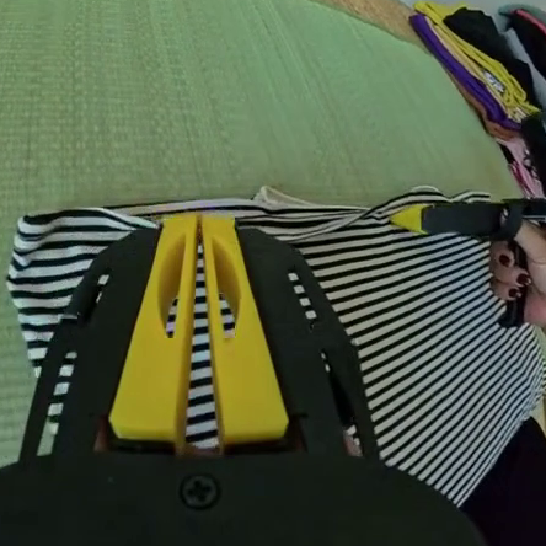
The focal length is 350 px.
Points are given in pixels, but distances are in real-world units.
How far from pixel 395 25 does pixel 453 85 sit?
274 millimetres

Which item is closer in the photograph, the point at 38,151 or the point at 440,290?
the point at 38,151

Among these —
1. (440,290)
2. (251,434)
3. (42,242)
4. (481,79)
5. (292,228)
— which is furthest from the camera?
(481,79)

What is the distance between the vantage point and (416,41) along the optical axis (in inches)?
38.36

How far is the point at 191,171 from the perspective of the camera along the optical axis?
34.3 centimetres

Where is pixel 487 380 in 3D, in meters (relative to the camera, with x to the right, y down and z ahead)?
(0.345, 0.173, 0.494)

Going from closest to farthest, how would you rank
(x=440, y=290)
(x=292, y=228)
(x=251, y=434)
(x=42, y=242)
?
1. (x=251, y=434)
2. (x=42, y=242)
3. (x=292, y=228)
4. (x=440, y=290)

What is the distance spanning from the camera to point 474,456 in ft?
1.424

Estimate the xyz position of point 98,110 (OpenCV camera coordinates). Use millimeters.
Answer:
(-178, -170, 304)

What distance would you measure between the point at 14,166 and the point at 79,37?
21.0 cm

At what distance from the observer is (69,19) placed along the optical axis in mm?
313

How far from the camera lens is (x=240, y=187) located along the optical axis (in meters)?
0.371

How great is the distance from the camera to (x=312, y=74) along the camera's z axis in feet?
1.752

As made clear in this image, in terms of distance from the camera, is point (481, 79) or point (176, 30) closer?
point (176, 30)

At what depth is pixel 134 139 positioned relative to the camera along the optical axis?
1.042ft

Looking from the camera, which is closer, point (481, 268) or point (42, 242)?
point (42, 242)

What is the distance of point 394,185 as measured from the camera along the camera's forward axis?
544mm

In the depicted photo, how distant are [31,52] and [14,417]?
38.1cm

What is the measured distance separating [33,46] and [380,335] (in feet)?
1.723

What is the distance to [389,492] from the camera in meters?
0.056

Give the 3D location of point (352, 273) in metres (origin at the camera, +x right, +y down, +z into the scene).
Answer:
(0.091, 0.001, 0.396)

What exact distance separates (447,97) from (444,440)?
2.994ft

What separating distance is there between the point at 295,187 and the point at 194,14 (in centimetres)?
32.8
